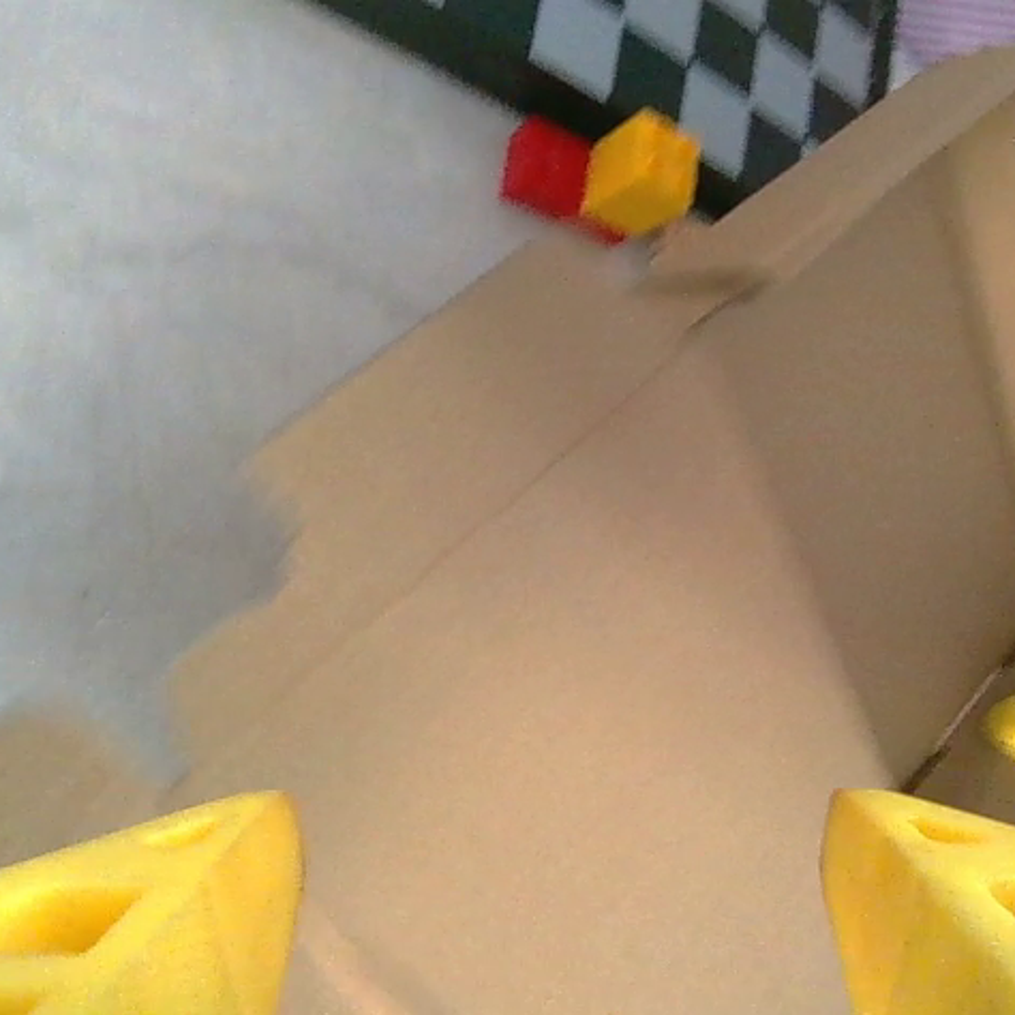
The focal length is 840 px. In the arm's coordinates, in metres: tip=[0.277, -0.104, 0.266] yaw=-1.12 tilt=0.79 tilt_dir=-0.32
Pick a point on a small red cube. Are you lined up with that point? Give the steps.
Small red cube: at (547, 168)
Spot straight below the gripper: (284, 718)
Gap right in the image ≈ 0.147 m
Gap up in the image ≈ 0.209 m
Image right, in the arm's axes = (cos(yaw), sin(yaw)) = (cos(-1.12), sin(-1.12)) = (0.436, -0.900)
Image up, in the arm's axes = (-sin(yaw), cos(yaw)) = (0.900, 0.436)
Move = gap right * image right + gap up * image up = 0.147 * (0.436, -0.900) + 0.209 * (0.900, 0.436) = (0.252, -0.041) m
Goal = tip + move = (0.277, -0.104) + (0.252, -0.041) = (0.529, -0.145) m
Length of the move = sqrt(0.252^2 + (-0.041)^2) = 0.255 m
Lined up (within 0.02 m)? 0.255 >= 0.02, so no
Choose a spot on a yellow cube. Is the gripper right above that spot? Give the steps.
Yellow cube: at (643, 172)
Spot straight below the gripper: (284, 718)
Gap right in the image ≈ 0.167 m
Gap up in the image ≈ 0.197 m
Image right, in the arm's axes = (cos(yaw), sin(yaw)) = (cos(-1.12), sin(-1.12)) = (0.436, -0.900)
Image up, in the arm's axes = (-sin(yaw), cos(yaw)) = (0.900, 0.436)
Move = gap right * image right + gap up * image up = 0.167 * (0.436, -0.900) + 0.197 * (0.900, 0.436) = (0.250, -0.064) m
Goal = tip + move = (0.277, -0.104) + (0.250, -0.064) = (0.527, -0.168) m
Length of the move = sqrt(0.250^2 + (-0.064)^2) = 0.258 m
Lined up (within 0.02 m)? 0.258 >= 0.02, so no
